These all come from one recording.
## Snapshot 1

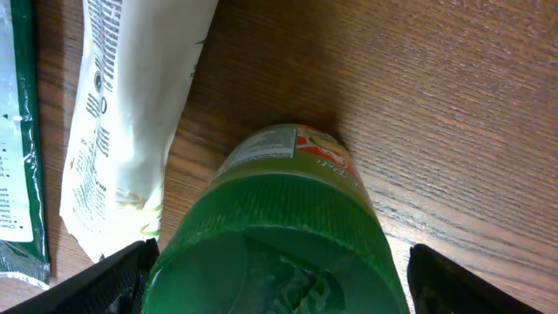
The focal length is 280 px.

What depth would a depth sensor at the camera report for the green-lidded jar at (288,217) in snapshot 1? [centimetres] roughly 5.8 cm
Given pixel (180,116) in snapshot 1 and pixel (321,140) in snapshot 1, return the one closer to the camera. pixel (321,140) in snapshot 1
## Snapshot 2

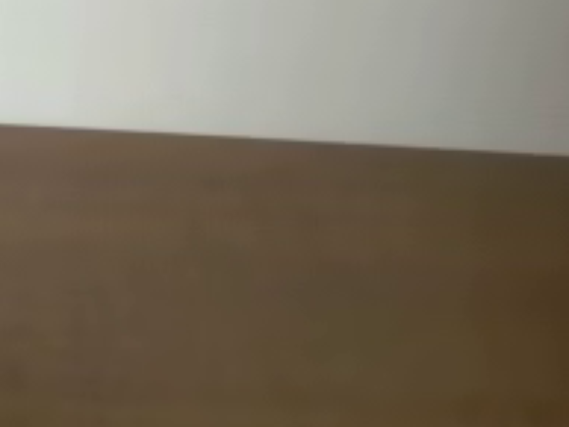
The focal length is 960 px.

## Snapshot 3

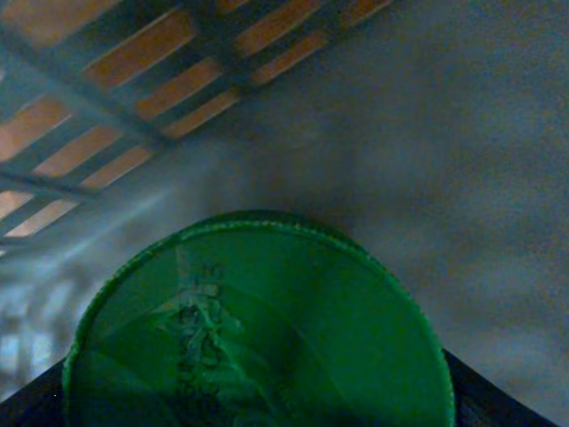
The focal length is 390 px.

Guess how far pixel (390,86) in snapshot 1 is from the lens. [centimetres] roughly 12.5 cm
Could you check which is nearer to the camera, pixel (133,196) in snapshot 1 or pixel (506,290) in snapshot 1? pixel (133,196) in snapshot 1
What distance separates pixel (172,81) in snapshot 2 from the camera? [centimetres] roughly 61.4 cm
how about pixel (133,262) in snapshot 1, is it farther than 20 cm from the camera no
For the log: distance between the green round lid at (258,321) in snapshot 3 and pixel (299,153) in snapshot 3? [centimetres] roughly 10.2 cm
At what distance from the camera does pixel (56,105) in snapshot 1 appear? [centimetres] roughly 14.2 cm
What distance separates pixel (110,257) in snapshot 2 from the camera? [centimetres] roughly 48.1 cm
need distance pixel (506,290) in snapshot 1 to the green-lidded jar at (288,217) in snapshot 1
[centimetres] roughly 17.1 cm
